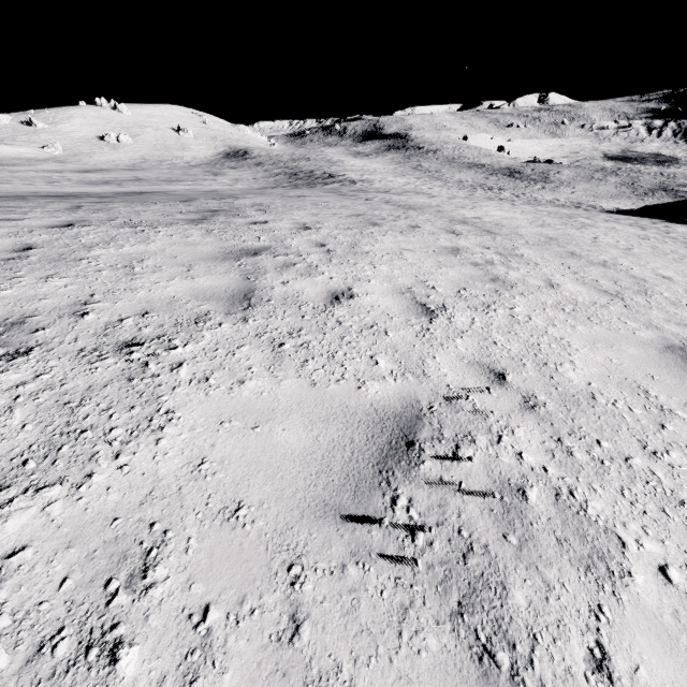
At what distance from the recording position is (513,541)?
1802 millimetres

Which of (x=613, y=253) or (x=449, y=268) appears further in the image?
(x=613, y=253)

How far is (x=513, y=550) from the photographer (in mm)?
1762

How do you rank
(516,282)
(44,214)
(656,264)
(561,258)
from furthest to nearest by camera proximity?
1. (656,264)
2. (561,258)
3. (44,214)
4. (516,282)

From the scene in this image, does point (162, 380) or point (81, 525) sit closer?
point (81, 525)

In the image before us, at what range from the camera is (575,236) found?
40.3 ft

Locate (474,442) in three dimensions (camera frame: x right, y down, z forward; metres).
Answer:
(0.92, 0.69, 2.40)

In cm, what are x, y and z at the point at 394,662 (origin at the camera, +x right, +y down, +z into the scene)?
(20, 122, 131)

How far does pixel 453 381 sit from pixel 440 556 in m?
1.58

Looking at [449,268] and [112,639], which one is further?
[449,268]

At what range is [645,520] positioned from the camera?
2.02m

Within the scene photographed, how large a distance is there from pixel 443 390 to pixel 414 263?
357 cm

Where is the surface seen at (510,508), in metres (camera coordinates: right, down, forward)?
(0.96, 0.95, 1.98)

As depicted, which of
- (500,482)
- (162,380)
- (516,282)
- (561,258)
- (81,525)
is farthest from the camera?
(561,258)

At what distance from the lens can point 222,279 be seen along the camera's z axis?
14.2ft

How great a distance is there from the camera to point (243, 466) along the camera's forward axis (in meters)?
1.99

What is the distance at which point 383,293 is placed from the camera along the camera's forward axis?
457 centimetres

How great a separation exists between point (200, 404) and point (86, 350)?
1187mm

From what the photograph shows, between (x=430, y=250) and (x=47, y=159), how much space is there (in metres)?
102

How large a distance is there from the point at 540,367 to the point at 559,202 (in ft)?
150

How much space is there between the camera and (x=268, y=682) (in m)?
1.22

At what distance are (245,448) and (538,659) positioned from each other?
1.68 m

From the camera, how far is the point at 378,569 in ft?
5.24
